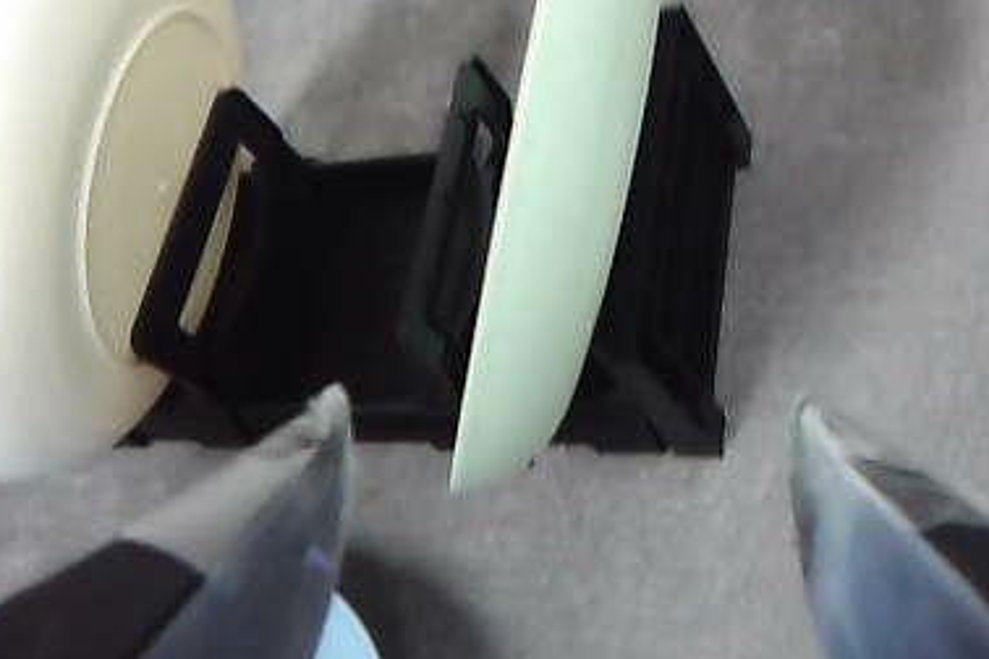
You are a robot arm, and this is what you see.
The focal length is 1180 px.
Estimate how much forward motion is left before the fingertips draw level with the rack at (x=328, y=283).
Answer:
~29.8 cm
Does the cream-white plate at (x=56, y=166) lie on the left-hand or right-hand side of the gripper?
Answer:
left
On which side, left or right, of the fingers is the rack?
Answer:
left
Approach-axis distance from fingertips to the cream-white plate at (x=56, y=166), please.
Answer:
~18.4 cm
How far is the fingertip position from the sage-green plate at (x=569, y=129)?
Answer:
~11.3 cm
